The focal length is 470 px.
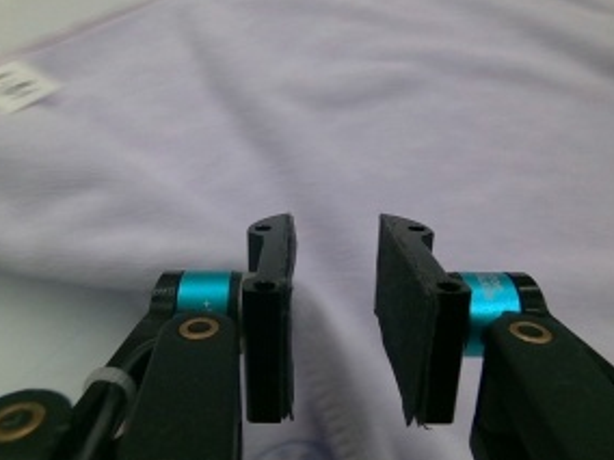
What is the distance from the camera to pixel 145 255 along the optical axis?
0.147m

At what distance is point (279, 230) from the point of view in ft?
0.327

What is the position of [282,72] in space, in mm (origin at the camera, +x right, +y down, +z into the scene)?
(-11, -67, 199)

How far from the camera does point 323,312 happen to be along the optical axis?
144 mm

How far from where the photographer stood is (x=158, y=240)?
0.151 m

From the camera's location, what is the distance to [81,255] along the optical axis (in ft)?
0.475

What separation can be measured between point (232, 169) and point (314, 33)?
0.088 metres

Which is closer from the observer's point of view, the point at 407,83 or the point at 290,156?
the point at 290,156

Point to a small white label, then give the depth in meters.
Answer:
(7,85), 0.179 meters

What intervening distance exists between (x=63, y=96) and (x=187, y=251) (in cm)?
8.7

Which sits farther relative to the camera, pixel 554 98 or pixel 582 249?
pixel 554 98

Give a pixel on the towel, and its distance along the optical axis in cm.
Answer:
(481, 137), 19.1 cm

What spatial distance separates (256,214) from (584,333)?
0.111 m

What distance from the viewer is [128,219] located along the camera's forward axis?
0.154 meters

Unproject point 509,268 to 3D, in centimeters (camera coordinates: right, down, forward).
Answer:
(6.7, 1.3, 15.9)

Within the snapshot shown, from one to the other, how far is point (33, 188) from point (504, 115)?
0.184m

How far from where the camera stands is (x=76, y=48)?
0.636 feet

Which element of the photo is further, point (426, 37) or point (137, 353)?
point (426, 37)

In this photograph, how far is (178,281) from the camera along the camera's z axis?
8.2 cm
